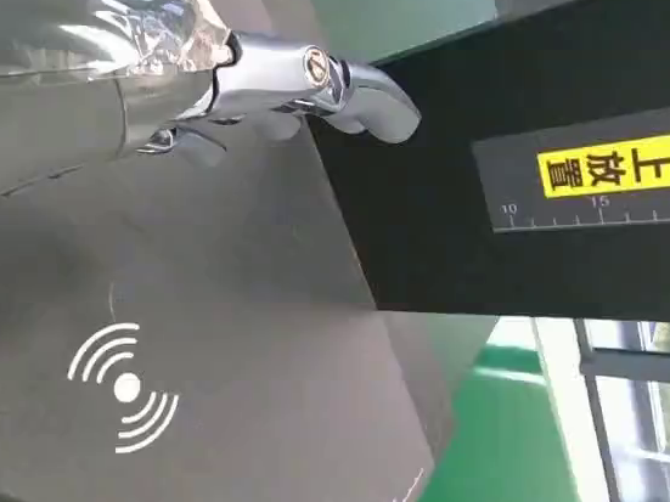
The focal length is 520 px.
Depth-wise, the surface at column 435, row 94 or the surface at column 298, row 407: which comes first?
the surface at column 435, row 94
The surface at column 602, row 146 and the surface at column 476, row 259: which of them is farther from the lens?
the surface at column 476, row 259
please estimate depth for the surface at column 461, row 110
22.3 cm
